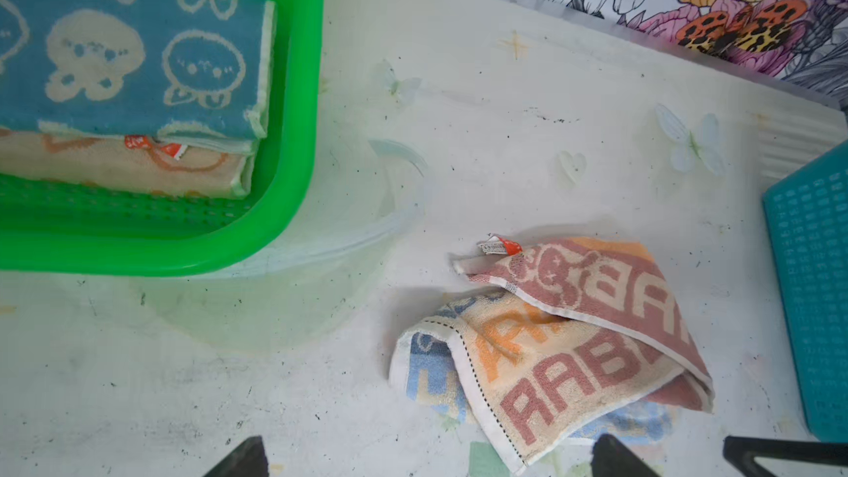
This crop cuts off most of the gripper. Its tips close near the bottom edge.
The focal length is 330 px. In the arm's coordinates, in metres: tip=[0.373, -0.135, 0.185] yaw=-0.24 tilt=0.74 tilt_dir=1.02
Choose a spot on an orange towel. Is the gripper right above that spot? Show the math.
Orange towel: pixel (99, 163)
Where the gripper would land: (368, 393)
Offset right in the image ≈ -0.176 m
Offset up in the image ≈ 0.138 m
Image right, in the arm's axes = (cos(yaw), sin(yaw)) = (cos(-0.24), sin(-0.24)) = (0.971, -0.238)
Image up, in the arm's axes = (-sin(yaw), cos(yaw)) = (0.238, 0.971)
Move = offset right · image right + offset up · image up = -0.176 · (0.971, -0.238) + 0.138 · (0.238, 0.971) = (-0.138, 0.176) m
New position = tip + move = (0.373, -0.135) + (-0.138, 0.176) = (0.235, 0.041) m
Length of the move = √((-0.138)² + 0.176²) = 0.224 m
Lined up (within 0.02 m)? 0.224 ≥ 0.02, so no
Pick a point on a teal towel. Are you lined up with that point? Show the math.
Teal towel: pixel (113, 61)
Where the gripper would land: (368, 393)
Offset right in the image ≈ -0.174 m
Offset up in the image ≈ 0.200 m
Image right, in the arm's axes = (cos(yaw), sin(yaw)) = (cos(-0.24), sin(-0.24)) = (0.971, -0.238)
Image up, in the arm's axes = (-sin(yaw), cos(yaw)) = (0.238, 0.971)
Move = offset right · image right + offset up · image up = -0.174 · (0.971, -0.238) + 0.200 · (0.238, 0.971) = (-0.121, 0.236) m
New position = tip + move = (0.373, -0.135) + (-0.121, 0.236) = (0.252, 0.101) m
Length of the move = √((-0.121)² + 0.236²) = 0.265 m
Lined up (within 0.02 m)? 0.265 ≥ 0.02, so no
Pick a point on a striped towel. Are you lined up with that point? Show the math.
Striped towel: pixel (549, 351)
Where the gripper would land: (368, 393)
Offset right in the image ≈ 0.149 m
Offset up in the image ≈ 0.028 m
Image right, in the arm's axes = (cos(yaw), sin(yaw)) = (cos(-0.24), sin(-0.24)) = (0.971, -0.238)
Image up, in the arm's axes = (-sin(yaw), cos(yaw)) = (0.238, 0.971)
Move = offset right · image right + offset up · image up = 0.149 · (0.971, -0.238) + 0.028 · (0.238, 0.971) = (0.151, -0.008) m
New position = tip + move = (0.373, -0.135) + (0.151, -0.008) = (0.524, -0.143) m
Length of the move = √(0.151² + (-0.008)²) = 0.151 m
Lined up (within 0.02 m)? 0.151 ≥ 0.02, so no
